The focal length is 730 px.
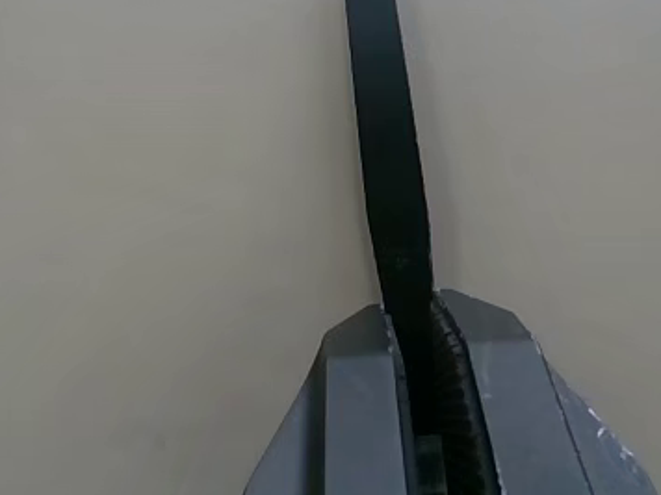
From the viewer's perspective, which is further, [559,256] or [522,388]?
[559,256]

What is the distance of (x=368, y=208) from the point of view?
0.11m

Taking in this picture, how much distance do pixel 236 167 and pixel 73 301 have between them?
0.03 m

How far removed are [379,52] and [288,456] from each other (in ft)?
0.25

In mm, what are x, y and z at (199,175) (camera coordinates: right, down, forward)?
(-20, -11, 113)

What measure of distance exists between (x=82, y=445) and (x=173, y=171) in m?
0.04

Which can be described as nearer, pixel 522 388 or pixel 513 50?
pixel 522 388

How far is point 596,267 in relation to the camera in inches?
4.22

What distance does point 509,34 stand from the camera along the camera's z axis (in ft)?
0.42

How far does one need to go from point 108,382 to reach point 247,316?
0.02 meters

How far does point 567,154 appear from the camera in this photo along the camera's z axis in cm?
11.7

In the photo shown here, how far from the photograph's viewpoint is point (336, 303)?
0.338ft

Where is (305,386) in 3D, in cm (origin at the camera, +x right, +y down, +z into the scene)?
(-0.3, 1.5, 7.8)

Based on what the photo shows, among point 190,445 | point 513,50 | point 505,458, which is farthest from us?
point 513,50

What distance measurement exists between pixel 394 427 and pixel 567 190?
6.0 cm

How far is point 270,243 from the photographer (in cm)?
10.7

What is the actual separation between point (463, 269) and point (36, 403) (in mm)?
61

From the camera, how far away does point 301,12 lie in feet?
0.42

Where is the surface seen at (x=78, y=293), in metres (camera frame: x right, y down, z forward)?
(-0.035, 0.007, 0.103)

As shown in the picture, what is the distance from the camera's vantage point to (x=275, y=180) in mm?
112

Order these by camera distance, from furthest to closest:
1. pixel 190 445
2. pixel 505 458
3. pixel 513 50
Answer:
pixel 513 50 > pixel 190 445 > pixel 505 458

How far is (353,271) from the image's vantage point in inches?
4.15

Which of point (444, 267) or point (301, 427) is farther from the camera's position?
point (444, 267)
